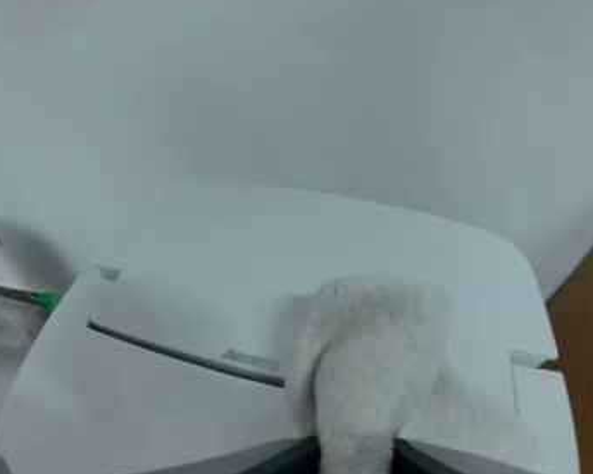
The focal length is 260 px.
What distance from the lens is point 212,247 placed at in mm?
213

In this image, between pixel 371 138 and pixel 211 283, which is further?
pixel 371 138

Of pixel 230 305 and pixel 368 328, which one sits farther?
pixel 230 305

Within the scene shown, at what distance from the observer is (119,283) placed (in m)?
0.191

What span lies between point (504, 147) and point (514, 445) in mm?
326

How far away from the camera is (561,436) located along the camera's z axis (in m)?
0.074

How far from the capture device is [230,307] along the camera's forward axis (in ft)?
0.548

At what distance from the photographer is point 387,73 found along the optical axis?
10.68 inches

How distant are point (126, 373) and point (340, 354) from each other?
0.133 metres

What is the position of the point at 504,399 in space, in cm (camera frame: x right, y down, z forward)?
(12.3, 9.1, 10.2)

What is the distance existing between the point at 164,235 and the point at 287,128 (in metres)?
0.199

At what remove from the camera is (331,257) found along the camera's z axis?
0.197m

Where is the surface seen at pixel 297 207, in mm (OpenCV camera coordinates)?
(1, -27, 250)

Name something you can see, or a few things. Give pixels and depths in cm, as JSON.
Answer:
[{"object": "cloth", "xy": [366, 390], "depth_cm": 8.4}, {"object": "lid", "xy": [195, 373], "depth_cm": 13.4}]

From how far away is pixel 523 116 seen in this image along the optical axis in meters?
0.237

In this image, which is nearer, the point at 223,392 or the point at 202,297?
the point at 223,392

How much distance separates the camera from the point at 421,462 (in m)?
0.055

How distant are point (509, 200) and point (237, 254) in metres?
0.352
